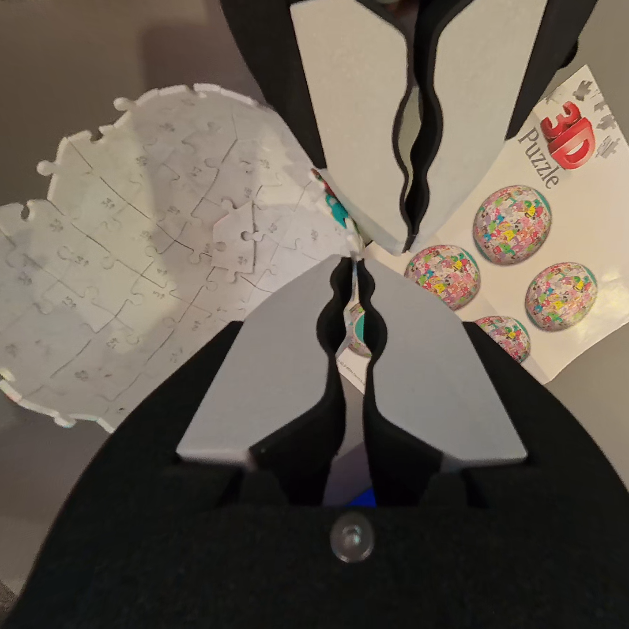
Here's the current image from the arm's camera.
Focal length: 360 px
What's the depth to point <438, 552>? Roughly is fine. 0.05m
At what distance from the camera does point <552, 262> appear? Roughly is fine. 0.20m
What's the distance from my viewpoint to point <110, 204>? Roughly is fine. 0.17m
